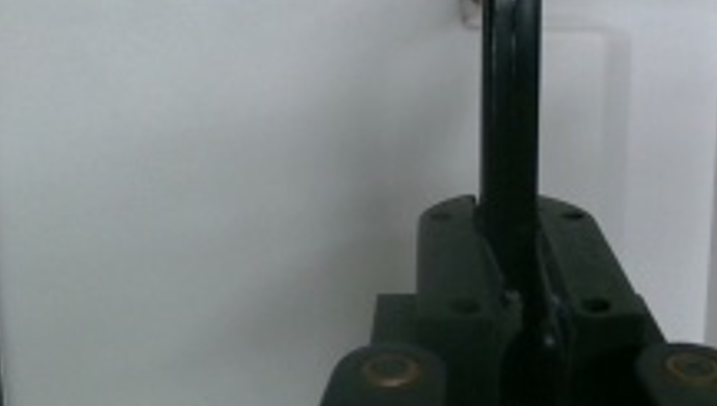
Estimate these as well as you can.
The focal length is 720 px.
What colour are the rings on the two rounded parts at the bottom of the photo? Brownish bronze
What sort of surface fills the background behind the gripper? It is a plain, smooth, pale white or light grey surface, with soft shadows on it.
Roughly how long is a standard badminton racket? About 67 cm
Has pixel (97, 163) got more than 3 inches of space between it and the camera? Yes.
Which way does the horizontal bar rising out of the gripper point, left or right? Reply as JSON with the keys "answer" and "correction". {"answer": null, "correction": "The bar is not horizontal; it stands upright and runs to the top edge of the photo."}
